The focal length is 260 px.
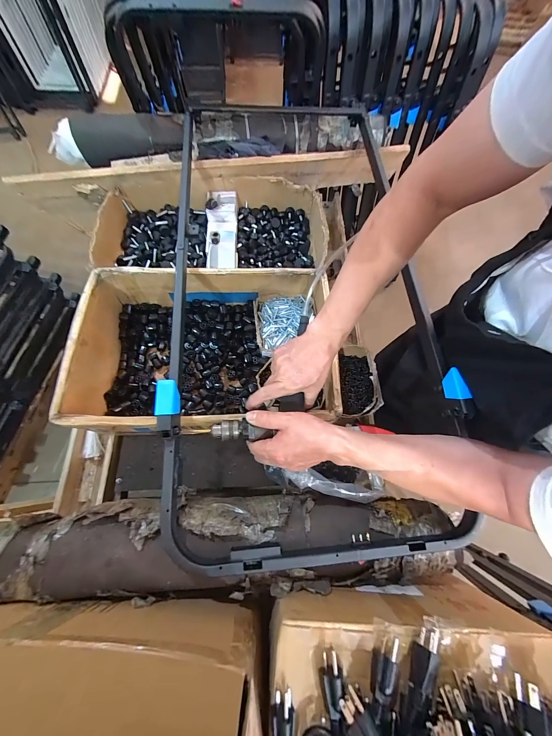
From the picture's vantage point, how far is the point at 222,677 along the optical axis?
0.892 feet

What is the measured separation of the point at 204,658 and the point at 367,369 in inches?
23.41

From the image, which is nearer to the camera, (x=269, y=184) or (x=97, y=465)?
(x=97, y=465)

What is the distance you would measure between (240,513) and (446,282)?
4.742 feet

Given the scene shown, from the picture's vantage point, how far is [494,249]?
120.9 centimetres

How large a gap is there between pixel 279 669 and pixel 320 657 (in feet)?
0.163

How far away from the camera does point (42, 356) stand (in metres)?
1.253

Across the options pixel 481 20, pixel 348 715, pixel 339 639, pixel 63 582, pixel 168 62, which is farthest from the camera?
pixel 168 62

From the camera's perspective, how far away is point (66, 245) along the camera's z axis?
1.789 m

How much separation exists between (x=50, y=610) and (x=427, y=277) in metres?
1.616

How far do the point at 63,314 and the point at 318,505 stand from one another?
149.1 centimetres

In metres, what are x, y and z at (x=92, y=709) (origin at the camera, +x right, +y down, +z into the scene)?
(-0.154, 0.287, 0.222)

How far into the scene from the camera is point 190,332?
2.250 ft

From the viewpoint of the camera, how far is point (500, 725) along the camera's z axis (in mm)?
265

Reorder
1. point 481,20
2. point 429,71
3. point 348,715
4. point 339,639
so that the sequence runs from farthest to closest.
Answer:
point 429,71
point 481,20
point 339,639
point 348,715

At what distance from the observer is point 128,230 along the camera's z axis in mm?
782

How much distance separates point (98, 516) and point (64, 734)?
0.242m

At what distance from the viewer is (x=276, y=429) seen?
0.415 meters

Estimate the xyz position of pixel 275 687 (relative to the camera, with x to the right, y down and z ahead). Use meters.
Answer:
(0.000, 0.356, 0.293)

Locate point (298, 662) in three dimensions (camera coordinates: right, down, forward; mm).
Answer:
(27, 342, 307)

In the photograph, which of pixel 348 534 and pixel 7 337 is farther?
pixel 7 337

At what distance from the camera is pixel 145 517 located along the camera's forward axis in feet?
1.351

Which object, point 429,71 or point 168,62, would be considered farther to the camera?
point 168,62
